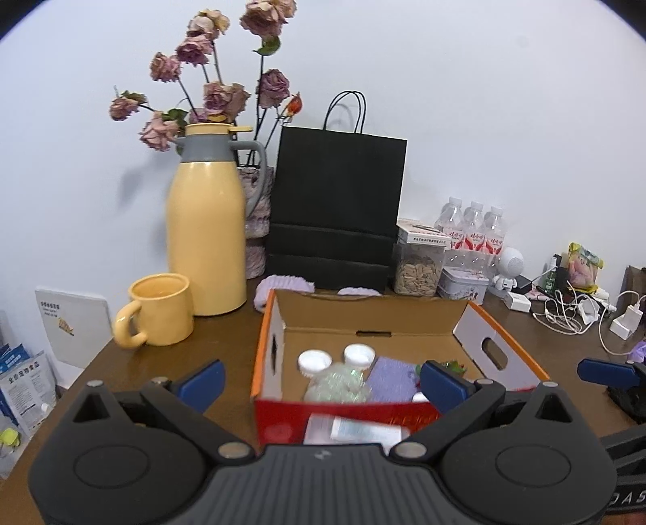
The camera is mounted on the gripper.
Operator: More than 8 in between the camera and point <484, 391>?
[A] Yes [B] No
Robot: [B]
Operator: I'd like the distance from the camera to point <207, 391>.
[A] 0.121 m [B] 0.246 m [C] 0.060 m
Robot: [A]
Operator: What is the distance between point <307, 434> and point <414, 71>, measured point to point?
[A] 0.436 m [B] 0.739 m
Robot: [B]
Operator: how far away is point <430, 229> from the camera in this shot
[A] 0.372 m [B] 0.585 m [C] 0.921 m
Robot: [B]
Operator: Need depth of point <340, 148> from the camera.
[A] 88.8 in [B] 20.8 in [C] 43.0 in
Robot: [B]
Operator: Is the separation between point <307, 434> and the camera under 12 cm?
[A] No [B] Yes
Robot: [A]
